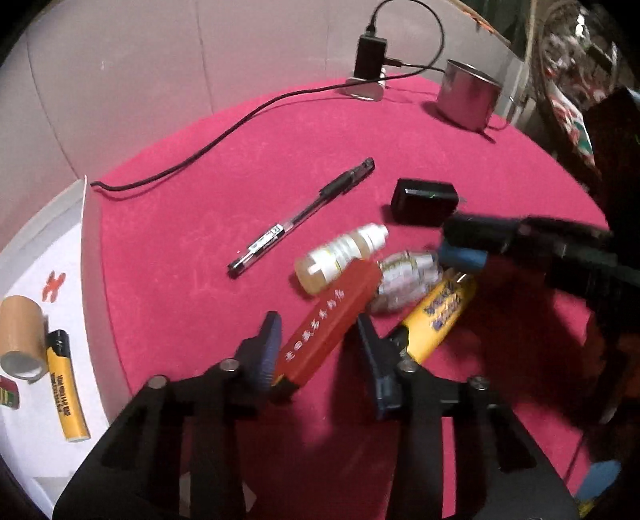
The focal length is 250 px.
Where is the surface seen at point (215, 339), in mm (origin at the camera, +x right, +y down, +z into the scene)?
(-55, 42, 121)

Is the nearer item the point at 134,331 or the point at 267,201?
the point at 134,331

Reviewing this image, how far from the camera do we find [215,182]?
0.185m

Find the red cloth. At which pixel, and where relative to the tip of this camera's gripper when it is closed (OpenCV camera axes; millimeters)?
[199, 199], offset (-91, -84, 44)

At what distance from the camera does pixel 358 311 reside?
11.6cm

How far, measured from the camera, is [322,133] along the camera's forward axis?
227 millimetres

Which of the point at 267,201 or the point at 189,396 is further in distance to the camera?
the point at 267,201

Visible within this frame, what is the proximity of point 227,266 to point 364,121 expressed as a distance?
0.739 feet

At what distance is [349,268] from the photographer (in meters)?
0.126

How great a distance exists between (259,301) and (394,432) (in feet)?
0.337

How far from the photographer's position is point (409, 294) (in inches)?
4.88

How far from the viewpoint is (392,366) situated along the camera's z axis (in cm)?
8.1

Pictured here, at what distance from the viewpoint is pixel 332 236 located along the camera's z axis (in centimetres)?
15.9

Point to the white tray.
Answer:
(90, 256)

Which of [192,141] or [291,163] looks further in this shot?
[192,141]

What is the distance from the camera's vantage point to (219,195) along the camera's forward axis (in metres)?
0.177

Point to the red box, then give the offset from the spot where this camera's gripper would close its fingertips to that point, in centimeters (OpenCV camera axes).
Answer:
(331, 315), offset (0.7, -1.0, -1.8)

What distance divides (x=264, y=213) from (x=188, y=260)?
62 millimetres

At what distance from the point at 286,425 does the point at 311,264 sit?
0.084 metres

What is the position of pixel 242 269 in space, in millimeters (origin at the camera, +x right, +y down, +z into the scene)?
(-43, 4, 139)
